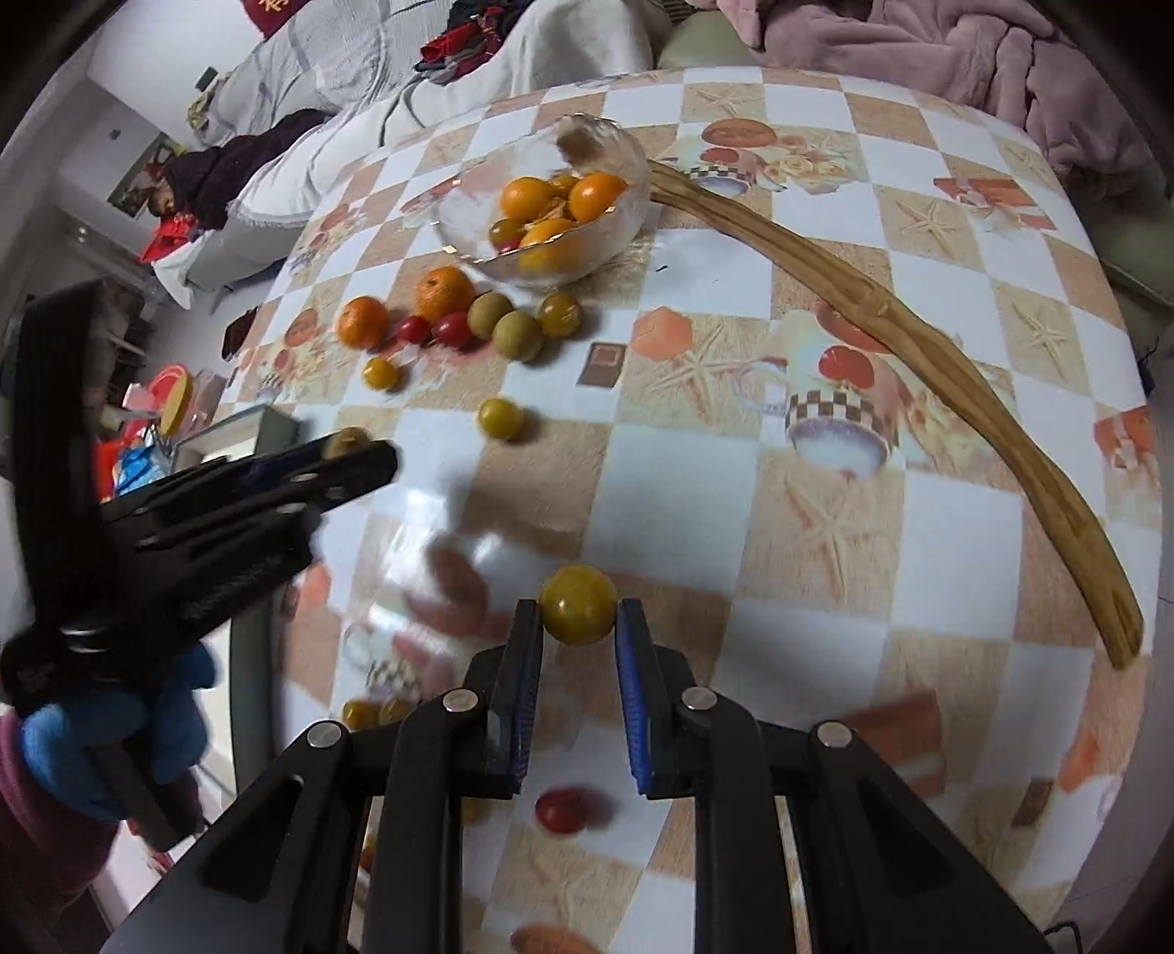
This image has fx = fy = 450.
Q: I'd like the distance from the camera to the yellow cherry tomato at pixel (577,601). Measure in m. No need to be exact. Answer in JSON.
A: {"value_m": 0.12}
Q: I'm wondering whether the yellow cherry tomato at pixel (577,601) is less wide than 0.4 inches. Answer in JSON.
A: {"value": false}
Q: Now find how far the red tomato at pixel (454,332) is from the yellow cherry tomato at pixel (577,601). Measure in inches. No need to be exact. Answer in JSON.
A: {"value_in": 7}
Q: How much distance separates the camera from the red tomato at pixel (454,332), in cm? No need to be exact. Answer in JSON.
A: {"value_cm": 23}
